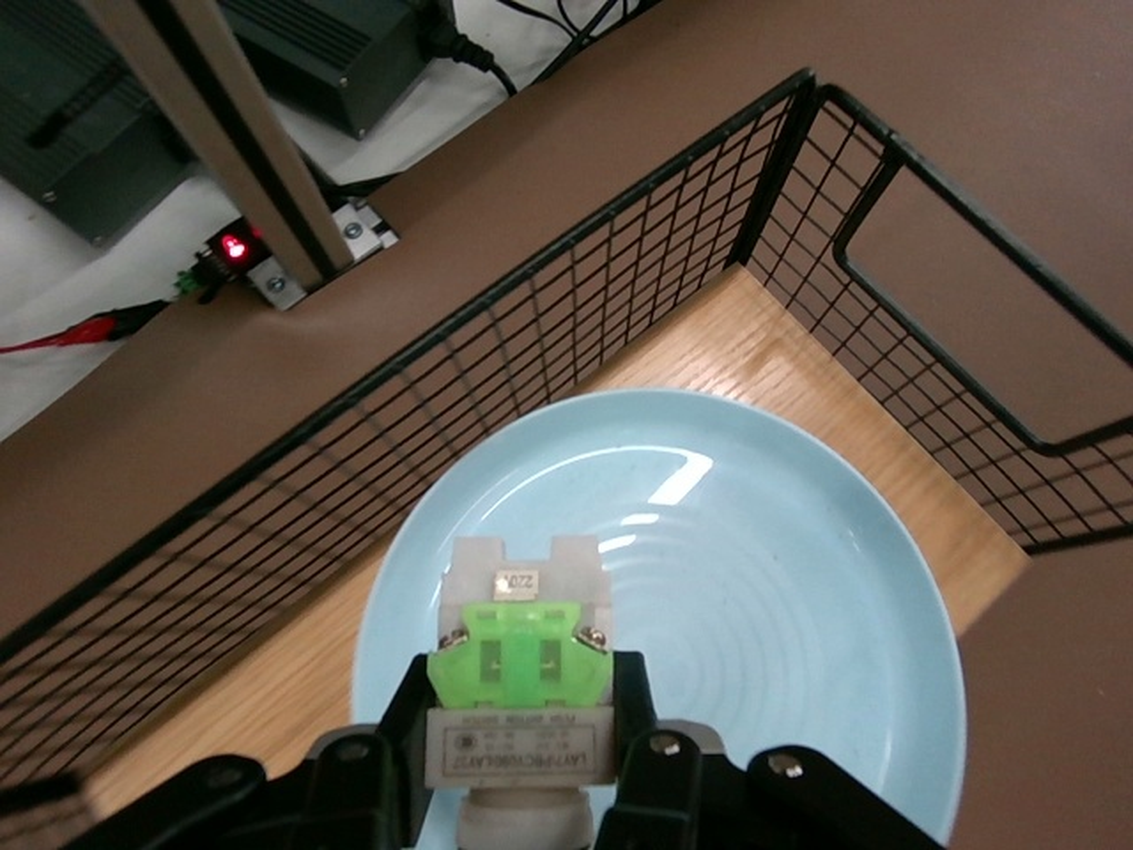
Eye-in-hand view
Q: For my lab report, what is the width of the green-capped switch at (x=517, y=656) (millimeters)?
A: Somewhere near 21 mm.
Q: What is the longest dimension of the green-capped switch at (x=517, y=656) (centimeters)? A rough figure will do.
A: About 4 cm, I think.
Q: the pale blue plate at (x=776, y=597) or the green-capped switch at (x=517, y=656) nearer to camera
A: The green-capped switch, I think.
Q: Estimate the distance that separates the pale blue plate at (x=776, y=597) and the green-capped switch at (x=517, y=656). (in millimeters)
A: Around 121 mm.
